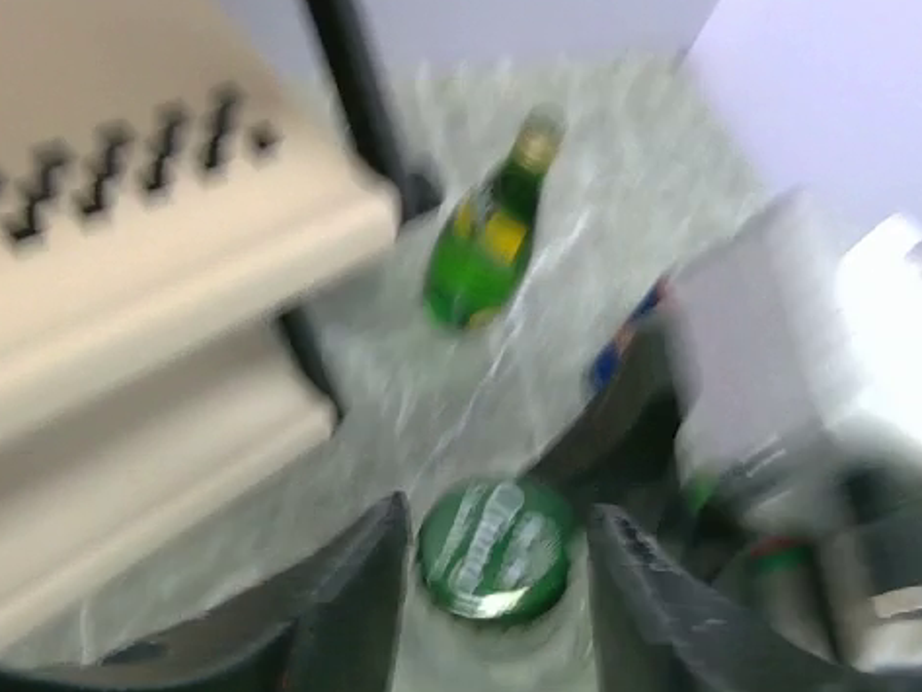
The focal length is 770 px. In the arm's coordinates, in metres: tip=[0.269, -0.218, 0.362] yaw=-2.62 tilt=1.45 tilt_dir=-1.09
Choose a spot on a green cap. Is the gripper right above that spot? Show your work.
Green cap: pixel (496, 538)
Going straight down, the gripper lands at: (499, 518)
Error right in the image: about -0.007 m
Error up in the image: about -0.014 m
Image right, in the arm's axes = (cos(yaw), sin(yaw)) = (cos(-2.62), sin(-2.62)) = (-0.867, -0.498)
Image up, in the arm's axes = (-sin(yaw), cos(yaw)) = (0.498, -0.867)
Move = error right * image right + error up * image up = -0.007 * (-0.867, -0.498) + (-0.014) * (0.498, -0.867) = (-0.001, 0.016) m
Goal = tip + move = (0.269, -0.218) + (-0.001, 0.016) = (0.268, -0.202) m
Length of the move = sqrt((-0.001)^2 + 0.016^2) = 0.016 m
Lined up (within 0.02 m)? 0.016 < 0.02, so yes
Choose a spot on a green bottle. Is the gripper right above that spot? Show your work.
Green bottle: pixel (478, 266)
Going straight down, the gripper lands at: (499, 518)
Error right in the image: about 0.060 m (measured parallel to the ground, though from here the point appears left of the landing spot)
Error up in the image: about 0.306 m
Image right, in the arm's axes = (cos(yaw), sin(yaw)) = (cos(-2.62), sin(-2.62)) = (-0.867, -0.498)
Image up, in the arm's axes = (-sin(yaw), cos(yaw)) = (0.498, -0.867)
Move = error right * image right + error up * image up = 0.060 * (-0.867, -0.498) + 0.306 * (0.498, -0.867) = (0.100, -0.295) m
Goal = tip + move = (0.269, -0.218) + (0.100, -0.295) = (0.369, -0.513) m
Length of the move = sqrt(0.100^2 + (-0.295)^2) = 0.311 m
Lined up (within 0.02 m)? 0.311 >= 0.02, so no
